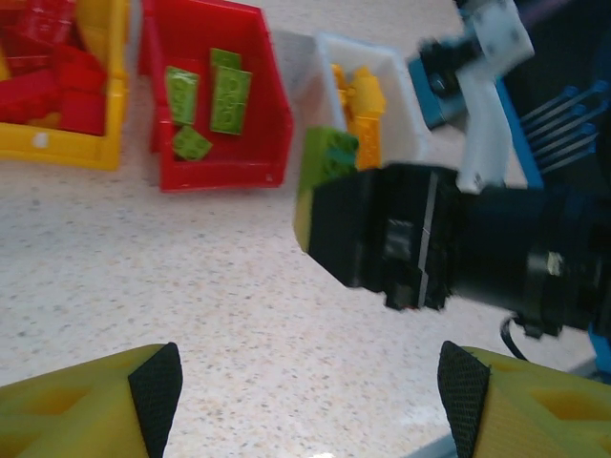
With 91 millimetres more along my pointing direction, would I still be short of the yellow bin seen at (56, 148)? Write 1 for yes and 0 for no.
1
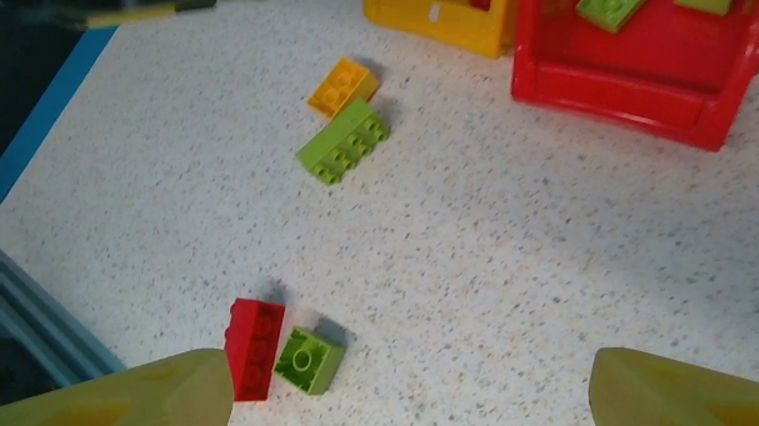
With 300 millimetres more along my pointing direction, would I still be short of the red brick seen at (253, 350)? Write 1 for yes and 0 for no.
0
